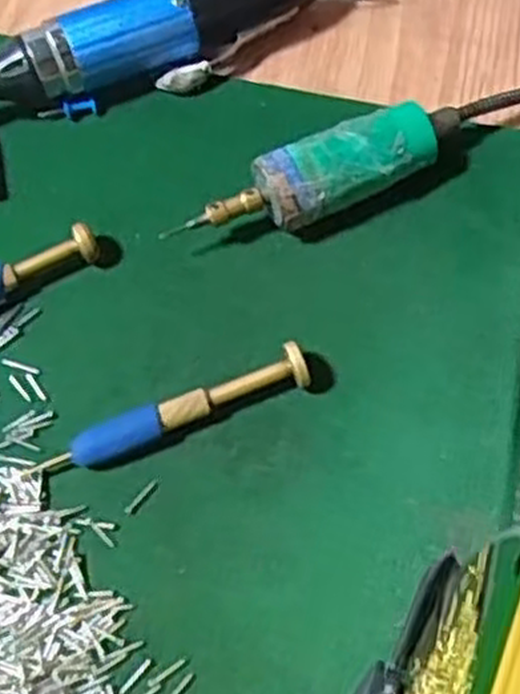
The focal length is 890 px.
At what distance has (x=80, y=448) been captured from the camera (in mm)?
292

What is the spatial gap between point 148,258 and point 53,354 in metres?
0.048

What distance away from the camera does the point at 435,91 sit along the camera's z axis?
35.8 cm

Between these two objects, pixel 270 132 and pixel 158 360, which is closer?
pixel 158 360

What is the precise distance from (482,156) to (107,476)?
18.3 centimetres

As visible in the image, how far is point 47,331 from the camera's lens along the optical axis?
1.046 ft

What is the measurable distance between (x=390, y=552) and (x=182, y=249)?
130mm

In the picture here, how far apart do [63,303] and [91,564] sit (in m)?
0.093

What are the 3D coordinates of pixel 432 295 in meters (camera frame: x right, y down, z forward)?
(0.062, -0.018, 0.316)

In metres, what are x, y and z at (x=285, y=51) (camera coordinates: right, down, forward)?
(0.011, -0.125, 0.368)

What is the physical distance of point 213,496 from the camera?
291mm

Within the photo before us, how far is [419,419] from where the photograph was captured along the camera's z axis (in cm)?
29.7

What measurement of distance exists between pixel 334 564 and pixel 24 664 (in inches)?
3.68

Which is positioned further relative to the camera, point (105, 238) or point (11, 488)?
point (105, 238)

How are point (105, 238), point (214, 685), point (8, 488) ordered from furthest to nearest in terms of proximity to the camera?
1. point (105, 238)
2. point (8, 488)
3. point (214, 685)

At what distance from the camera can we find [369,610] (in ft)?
0.901

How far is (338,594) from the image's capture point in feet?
0.908

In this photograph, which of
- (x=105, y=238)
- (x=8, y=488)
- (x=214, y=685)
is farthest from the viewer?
(x=105, y=238)

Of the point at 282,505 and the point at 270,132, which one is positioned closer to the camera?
the point at 282,505

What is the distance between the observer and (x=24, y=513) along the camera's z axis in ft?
0.953

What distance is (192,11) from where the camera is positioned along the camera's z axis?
1.131 ft

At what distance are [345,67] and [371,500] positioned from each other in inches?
7.12

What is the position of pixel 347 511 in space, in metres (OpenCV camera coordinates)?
(0.028, 0.051, 0.286)
